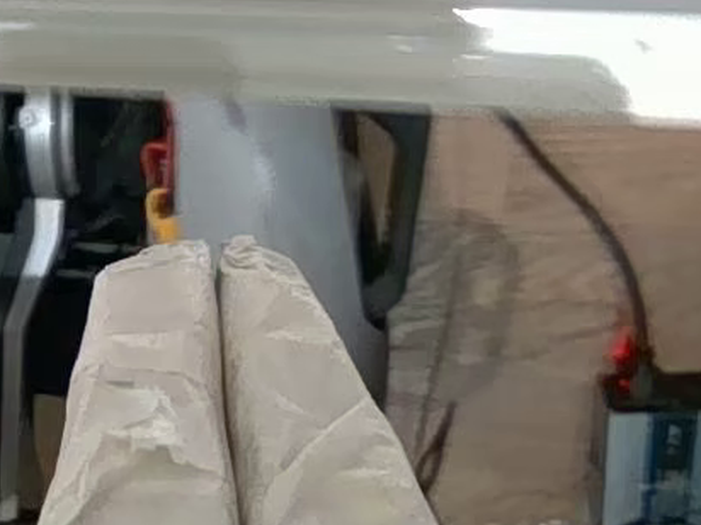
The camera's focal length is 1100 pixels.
At what distance from the camera does the small box located at x=666, y=476 appear? Answer in a sentence. The small box located at x=666, y=476 is at a depth of 37.3 inches.
distance camera the spot at pixel x=53, y=201
Answer in a sentence. Looking through the camera, the spot at pixel x=53, y=201 is about 24.9 inches away.
What's the distance to the spot at pixel x=662, y=214 from the camera position? Answer in a sentence. Seen from the camera, the spot at pixel x=662, y=214 lies at a depth of 34.6 inches.
Could you figure out which of the spot at pixel x=330, y=11 and the spot at pixel x=630, y=301 is farther away? Answer in a sentence. When the spot at pixel x=330, y=11 and the spot at pixel x=630, y=301 are compared by camera distance, the farther is the spot at pixel x=630, y=301.
For the log: distance between the small box located at x=666, y=476 and the spot at pixel x=344, y=250? Answer in a sentence. The segment joining the small box located at x=666, y=476 and the spot at pixel x=344, y=250 has a length of 18.3 inches.
